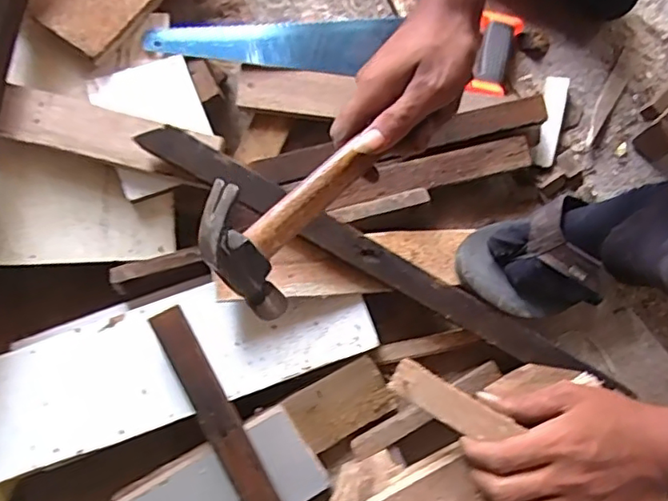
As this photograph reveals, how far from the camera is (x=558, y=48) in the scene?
2.380 feet

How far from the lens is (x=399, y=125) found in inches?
15.31

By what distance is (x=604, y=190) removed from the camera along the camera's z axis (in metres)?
0.697

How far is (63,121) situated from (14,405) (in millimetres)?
281

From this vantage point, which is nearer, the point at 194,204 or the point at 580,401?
the point at 580,401

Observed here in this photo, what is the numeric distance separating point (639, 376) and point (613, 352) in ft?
0.120

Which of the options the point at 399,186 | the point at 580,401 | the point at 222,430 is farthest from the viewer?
the point at 399,186

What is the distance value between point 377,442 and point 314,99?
37.3cm

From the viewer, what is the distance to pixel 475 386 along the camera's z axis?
59.7 centimetres

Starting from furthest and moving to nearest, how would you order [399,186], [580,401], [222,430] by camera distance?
1. [399,186]
2. [222,430]
3. [580,401]

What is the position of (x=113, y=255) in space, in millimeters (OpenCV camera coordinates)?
(-224, 5, 608)

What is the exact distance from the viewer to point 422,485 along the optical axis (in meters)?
0.414

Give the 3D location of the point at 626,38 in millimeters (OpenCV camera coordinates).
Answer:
(372, -270, 731)

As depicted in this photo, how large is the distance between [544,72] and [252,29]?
0.365 metres

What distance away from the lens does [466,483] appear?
16.22 inches

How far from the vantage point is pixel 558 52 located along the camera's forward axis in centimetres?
72.6

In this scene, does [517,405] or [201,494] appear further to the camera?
[201,494]

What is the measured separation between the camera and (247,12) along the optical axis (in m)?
0.704

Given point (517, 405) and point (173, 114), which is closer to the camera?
point (517, 405)

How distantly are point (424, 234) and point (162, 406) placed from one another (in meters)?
0.318

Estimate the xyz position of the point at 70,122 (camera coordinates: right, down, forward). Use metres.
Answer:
(-0.256, -0.125, 0.585)

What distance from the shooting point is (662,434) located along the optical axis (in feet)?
1.198

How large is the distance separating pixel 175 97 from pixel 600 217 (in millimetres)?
458
